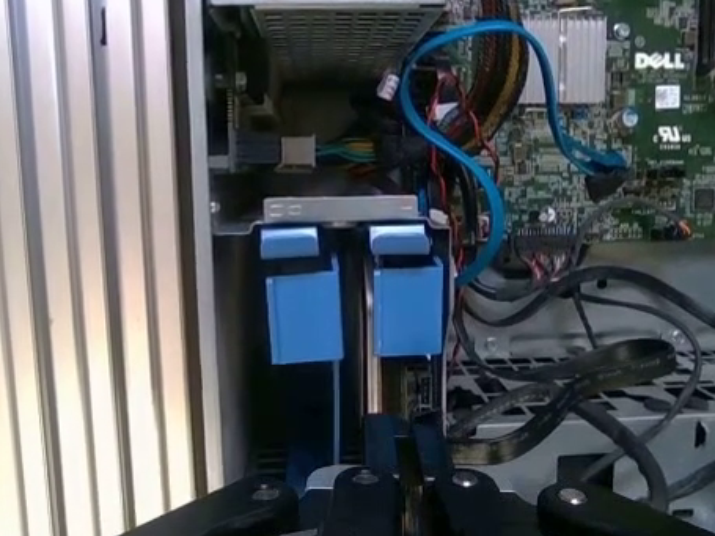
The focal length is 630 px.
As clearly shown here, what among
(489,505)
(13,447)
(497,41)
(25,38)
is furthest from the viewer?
(13,447)

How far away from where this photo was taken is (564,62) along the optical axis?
11.98 inches

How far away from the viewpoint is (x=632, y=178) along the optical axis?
325mm

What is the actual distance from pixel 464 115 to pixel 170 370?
19.9 centimetres

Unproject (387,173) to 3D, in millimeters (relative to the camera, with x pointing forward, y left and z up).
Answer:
(260, -12, 39)

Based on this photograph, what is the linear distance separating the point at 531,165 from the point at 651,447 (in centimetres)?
14.3

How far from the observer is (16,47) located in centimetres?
30.1

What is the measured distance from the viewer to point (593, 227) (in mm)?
326

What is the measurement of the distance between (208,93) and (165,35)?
0.555ft

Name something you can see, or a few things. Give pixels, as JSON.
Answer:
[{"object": "blue wire", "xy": [434, 135]}]

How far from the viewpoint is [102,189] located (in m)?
0.315

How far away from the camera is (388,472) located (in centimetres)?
11.7

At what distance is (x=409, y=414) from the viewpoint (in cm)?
19.2

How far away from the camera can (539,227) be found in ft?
1.062

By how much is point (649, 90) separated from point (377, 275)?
22.1 centimetres

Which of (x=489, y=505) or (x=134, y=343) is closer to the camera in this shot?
(x=489, y=505)

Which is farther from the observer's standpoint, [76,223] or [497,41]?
[76,223]

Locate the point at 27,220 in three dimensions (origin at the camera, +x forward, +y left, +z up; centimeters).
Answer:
(31.3, 16.8, 2.4)
